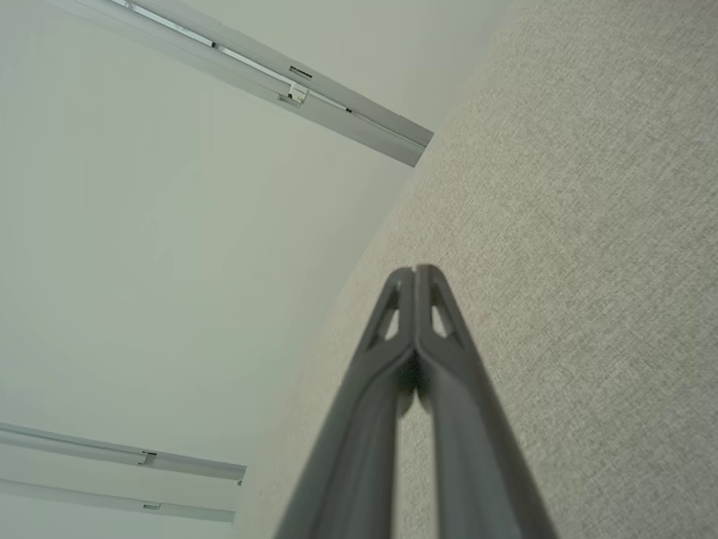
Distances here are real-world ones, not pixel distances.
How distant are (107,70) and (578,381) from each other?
28.88 inches

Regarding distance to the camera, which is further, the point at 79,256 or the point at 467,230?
the point at 79,256

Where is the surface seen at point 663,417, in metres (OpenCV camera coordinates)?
(0.104, 0.051, 0.149)

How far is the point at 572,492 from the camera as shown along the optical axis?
0.567 feet

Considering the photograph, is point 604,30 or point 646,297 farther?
point 604,30

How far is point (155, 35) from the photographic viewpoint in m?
0.635

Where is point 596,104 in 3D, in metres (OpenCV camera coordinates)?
(0.122, -0.085, 0.219)

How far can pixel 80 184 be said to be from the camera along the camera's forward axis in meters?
0.756

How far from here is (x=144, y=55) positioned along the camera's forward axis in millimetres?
648

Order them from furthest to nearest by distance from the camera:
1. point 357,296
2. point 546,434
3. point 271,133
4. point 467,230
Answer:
point 271,133, point 357,296, point 467,230, point 546,434

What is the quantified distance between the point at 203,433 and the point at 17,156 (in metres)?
0.729

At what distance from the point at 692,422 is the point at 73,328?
98.8cm

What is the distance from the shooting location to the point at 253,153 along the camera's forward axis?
76.1cm

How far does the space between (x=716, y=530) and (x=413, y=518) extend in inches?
6.24

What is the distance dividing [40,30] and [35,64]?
4.9cm

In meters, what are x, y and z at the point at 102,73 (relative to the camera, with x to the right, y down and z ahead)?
(-0.368, -0.281, 0.661)

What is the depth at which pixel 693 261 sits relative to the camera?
0.152m

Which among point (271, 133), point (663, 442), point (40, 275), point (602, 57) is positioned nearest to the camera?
point (663, 442)

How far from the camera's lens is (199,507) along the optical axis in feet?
3.935

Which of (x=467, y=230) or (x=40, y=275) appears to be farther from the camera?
(x=40, y=275)

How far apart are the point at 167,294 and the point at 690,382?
2.813 feet

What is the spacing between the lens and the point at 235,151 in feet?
2.465

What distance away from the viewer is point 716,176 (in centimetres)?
15.2
